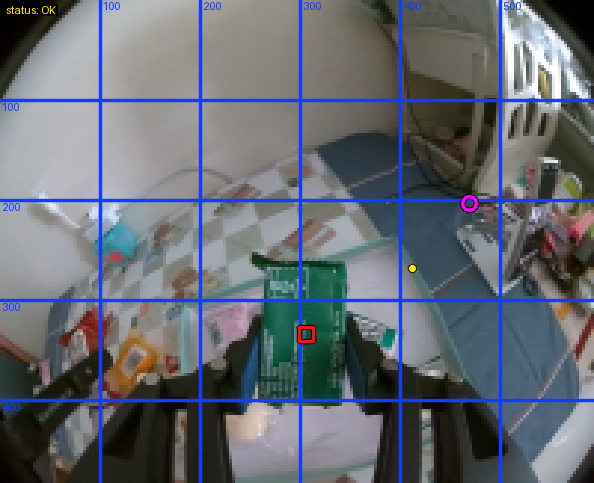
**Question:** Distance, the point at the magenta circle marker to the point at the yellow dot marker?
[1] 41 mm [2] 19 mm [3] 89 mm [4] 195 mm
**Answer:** 4

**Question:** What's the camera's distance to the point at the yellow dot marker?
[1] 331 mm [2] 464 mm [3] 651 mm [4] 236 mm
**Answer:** 4

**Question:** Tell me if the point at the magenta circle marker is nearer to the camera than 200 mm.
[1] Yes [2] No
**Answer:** 2

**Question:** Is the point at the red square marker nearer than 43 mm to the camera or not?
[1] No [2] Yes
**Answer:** 1

